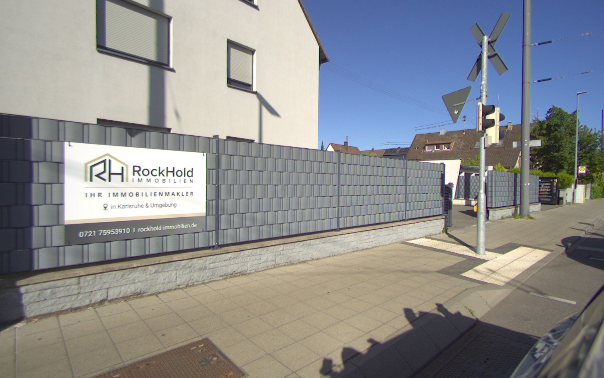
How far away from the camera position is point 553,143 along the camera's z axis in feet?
113

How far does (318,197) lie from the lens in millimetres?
5573

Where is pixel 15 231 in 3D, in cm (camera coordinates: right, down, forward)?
(-260, 41, 287)

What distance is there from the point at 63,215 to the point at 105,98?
5298mm

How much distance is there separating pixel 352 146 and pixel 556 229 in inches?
2426

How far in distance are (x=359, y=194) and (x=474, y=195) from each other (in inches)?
654

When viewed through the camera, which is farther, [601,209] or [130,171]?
[601,209]

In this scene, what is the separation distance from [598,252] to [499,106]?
13.1 feet

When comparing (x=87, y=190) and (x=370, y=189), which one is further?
(x=370, y=189)

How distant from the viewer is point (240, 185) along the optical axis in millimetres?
4487

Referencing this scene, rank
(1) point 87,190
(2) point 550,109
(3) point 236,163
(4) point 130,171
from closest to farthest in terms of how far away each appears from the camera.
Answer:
(1) point 87,190
(4) point 130,171
(3) point 236,163
(2) point 550,109

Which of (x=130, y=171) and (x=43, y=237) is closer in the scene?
(x=43, y=237)

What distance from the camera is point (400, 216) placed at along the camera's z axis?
7416 mm

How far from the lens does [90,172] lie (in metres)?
3.27

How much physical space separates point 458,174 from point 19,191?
2162cm

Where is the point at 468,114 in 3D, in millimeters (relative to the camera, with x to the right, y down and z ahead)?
(29248, -11632, 53527)

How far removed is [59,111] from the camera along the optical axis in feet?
22.2

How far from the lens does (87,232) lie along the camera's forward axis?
322cm

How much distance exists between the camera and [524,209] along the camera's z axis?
43.7 feet

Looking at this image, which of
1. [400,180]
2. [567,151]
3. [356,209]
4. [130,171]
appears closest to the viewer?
[130,171]

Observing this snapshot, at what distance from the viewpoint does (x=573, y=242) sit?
8264 mm

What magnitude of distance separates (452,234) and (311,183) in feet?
16.3

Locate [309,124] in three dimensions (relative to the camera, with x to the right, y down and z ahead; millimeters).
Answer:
(449, -2342, 12532)
